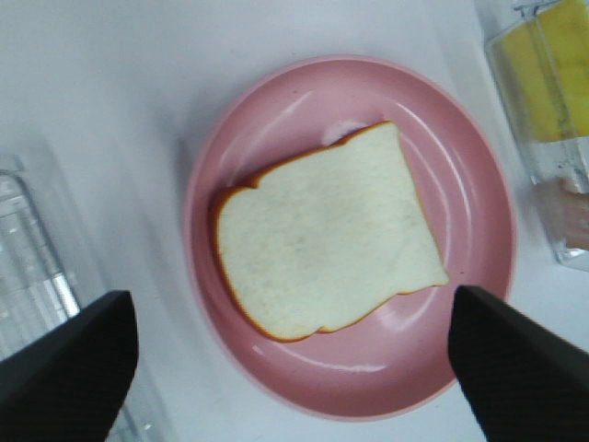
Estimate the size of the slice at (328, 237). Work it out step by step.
Actual span ≈ 12.4 cm
Edges: (226, 280), (418, 201)
Span in the image = sqrt((418 - 226)^2 + (280 - 201)^2) = 208 px
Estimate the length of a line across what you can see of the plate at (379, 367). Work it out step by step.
Actual span ≈ 20.0 cm
Edges: (255, 379), (438, 87)
Span in the image = sqrt((438 - 255)^2 + (379 - 87)^2) = 345 px
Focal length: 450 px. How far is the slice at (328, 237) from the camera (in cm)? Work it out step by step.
Distance = focal length * actual span / span in the image = 450 * 12.4 / 208 = 26.8 cm
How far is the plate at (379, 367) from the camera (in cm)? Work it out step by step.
Distance = focal length * actual span / span in the image = 450 * 20.0 / 345 = 26.1 cm
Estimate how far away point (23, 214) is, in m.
0.236
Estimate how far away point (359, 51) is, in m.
0.301
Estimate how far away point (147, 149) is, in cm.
25.6
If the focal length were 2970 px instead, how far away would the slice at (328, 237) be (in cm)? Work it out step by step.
Distance = focal length * actual span / span in the image = 2970 * 12.4 / 208 = 177.1 cm
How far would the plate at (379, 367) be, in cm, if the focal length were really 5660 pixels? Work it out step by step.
Distance = focal length * actual span / span in the image = 5660 * 20.0 / 345 = 328.1 cm
